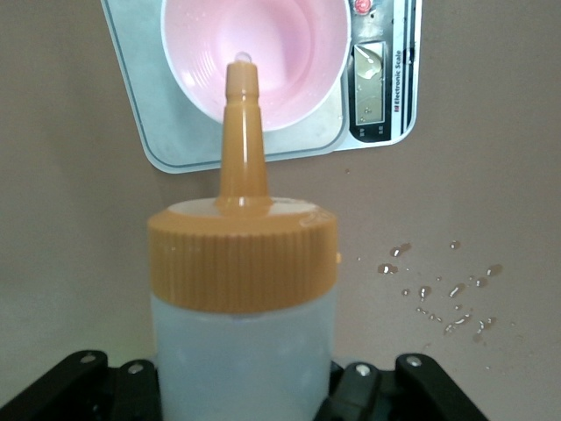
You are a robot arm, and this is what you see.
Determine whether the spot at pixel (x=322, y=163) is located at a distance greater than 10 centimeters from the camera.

Yes

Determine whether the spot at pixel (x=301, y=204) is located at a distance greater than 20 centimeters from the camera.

Yes

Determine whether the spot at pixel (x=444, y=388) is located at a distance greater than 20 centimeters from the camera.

No

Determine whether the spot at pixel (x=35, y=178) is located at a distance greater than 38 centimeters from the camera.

No

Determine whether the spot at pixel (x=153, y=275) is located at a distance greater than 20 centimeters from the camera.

No

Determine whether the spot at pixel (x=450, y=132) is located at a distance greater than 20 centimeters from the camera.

Yes

